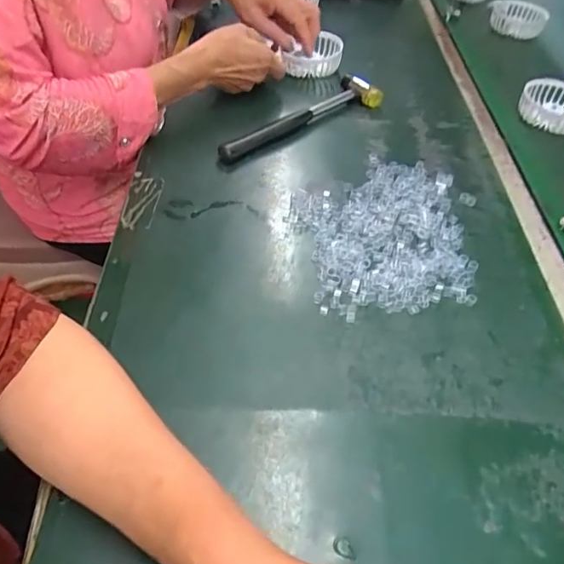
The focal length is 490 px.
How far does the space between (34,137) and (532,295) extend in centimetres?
49.5

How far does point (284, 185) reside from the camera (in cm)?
52.8

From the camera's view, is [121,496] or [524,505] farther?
[524,505]

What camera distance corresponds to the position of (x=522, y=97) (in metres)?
0.637

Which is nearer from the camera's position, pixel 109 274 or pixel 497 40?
pixel 109 274

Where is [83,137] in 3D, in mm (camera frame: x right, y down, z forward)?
(-207, -150, 496)

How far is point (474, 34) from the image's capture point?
2.638ft

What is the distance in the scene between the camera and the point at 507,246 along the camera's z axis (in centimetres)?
48.9

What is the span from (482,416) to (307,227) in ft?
0.747

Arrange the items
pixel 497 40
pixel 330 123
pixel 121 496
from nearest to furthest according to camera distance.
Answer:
pixel 121 496
pixel 330 123
pixel 497 40

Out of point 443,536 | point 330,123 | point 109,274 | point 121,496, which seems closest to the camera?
point 121,496

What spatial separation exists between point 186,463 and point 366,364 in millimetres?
173

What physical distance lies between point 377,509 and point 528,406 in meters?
0.144

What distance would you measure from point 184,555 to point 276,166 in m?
0.397

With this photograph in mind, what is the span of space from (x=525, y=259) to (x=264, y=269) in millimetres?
251

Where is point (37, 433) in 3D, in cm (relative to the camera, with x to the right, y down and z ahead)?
(-14.9, 9.1, 30.3)

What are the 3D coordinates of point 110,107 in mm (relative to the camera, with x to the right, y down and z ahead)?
(-179, -182, 498)

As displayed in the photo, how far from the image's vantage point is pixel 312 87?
65.7 cm

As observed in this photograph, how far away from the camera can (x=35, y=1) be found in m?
0.441

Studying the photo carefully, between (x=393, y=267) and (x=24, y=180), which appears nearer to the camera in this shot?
(x=393, y=267)

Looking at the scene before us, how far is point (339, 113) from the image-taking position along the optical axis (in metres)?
0.619

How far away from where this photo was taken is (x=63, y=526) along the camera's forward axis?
31.8 cm

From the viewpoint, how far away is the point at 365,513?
341mm
